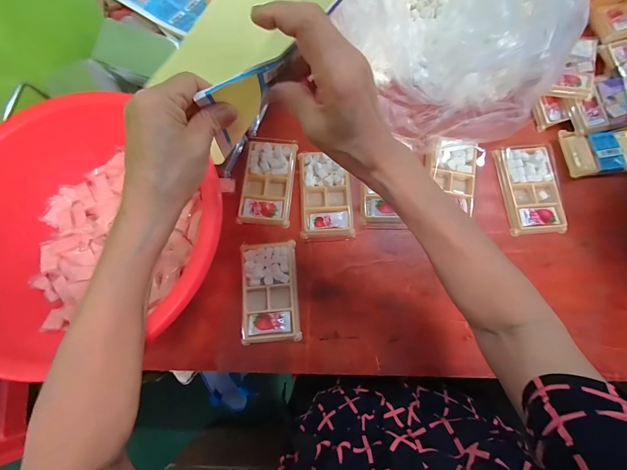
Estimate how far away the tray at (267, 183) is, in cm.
43.3
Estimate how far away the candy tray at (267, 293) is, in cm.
39.9
